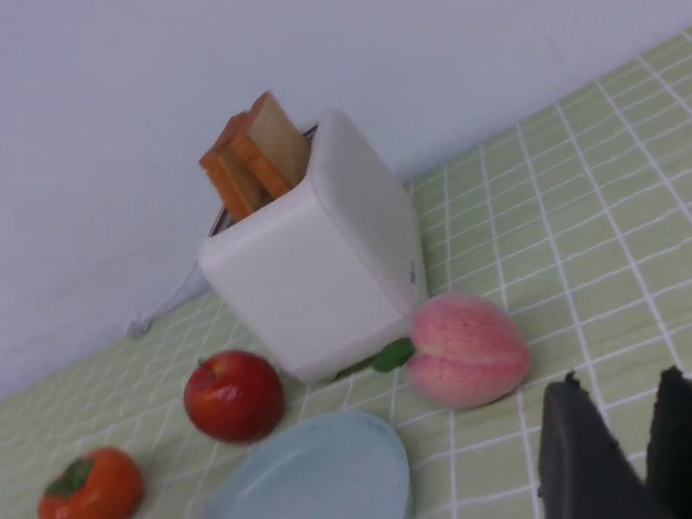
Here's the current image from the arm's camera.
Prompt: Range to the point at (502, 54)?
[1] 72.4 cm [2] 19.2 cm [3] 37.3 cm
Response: [1]

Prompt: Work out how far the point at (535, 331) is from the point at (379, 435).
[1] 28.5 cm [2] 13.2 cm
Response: [2]

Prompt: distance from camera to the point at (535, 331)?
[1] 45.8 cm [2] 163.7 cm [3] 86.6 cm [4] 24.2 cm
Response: [1]

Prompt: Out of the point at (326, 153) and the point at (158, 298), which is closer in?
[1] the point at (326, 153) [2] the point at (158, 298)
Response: [1]

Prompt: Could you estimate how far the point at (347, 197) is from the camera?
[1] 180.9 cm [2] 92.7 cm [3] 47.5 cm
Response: [3]

